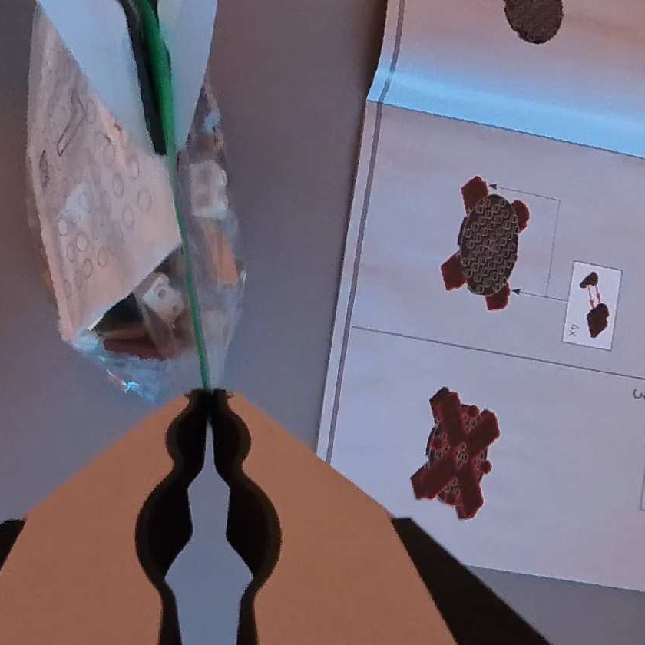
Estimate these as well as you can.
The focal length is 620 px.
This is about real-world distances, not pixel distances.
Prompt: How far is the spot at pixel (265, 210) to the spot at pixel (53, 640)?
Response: Around 23.7 centimetres.

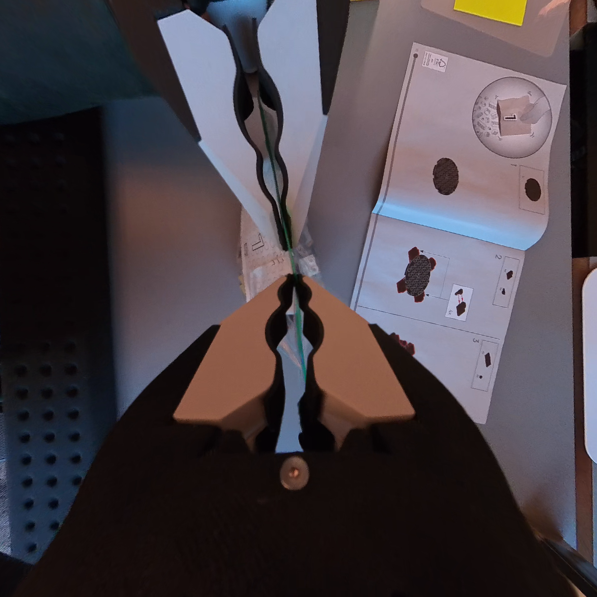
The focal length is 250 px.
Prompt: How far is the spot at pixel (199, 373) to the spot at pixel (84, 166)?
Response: Around 28.4 centimetres.

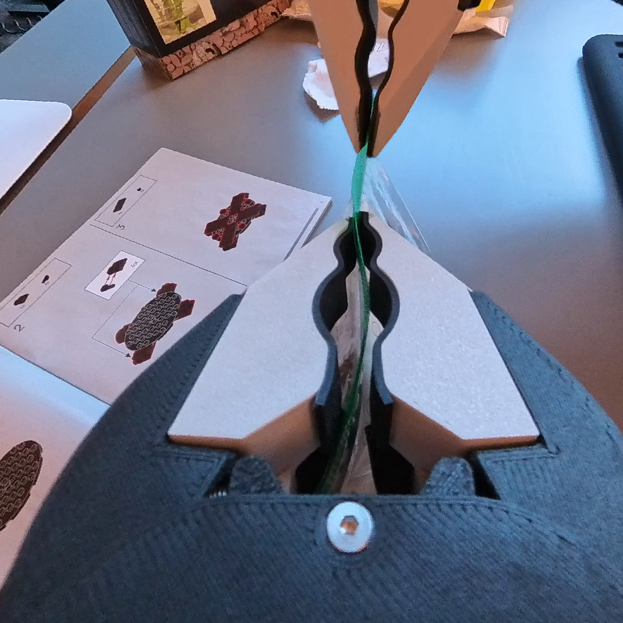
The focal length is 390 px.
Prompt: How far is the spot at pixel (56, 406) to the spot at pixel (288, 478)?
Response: Around 22.1 centimetres.

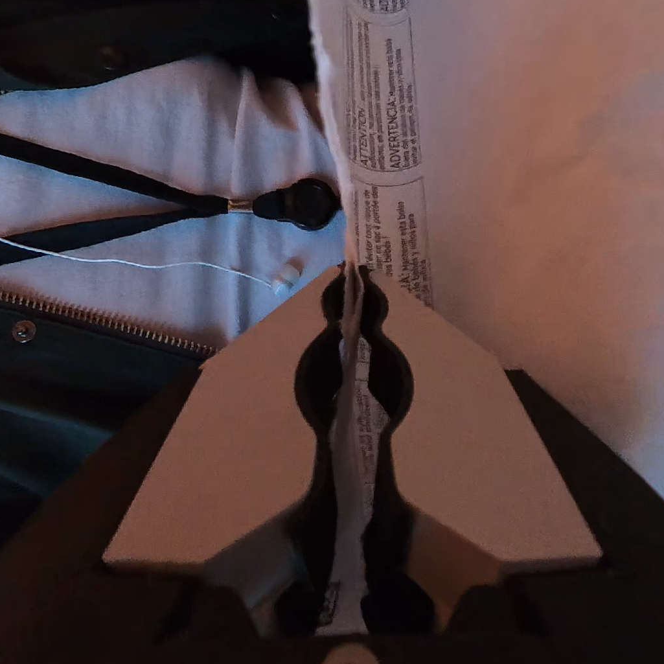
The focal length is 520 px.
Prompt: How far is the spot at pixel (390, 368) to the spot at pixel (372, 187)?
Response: Around 7.8 centimetres.

